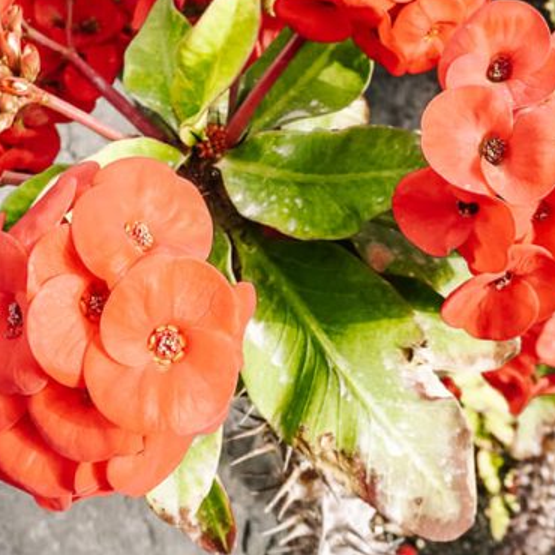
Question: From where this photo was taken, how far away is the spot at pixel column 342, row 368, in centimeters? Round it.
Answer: ~25 cm

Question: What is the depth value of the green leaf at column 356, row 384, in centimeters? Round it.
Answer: ~24 cm

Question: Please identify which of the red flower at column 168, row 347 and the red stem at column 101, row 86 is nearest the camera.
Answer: The red flower

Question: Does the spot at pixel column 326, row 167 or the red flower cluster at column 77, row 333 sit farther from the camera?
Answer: The spot at pixel column 326, row 167

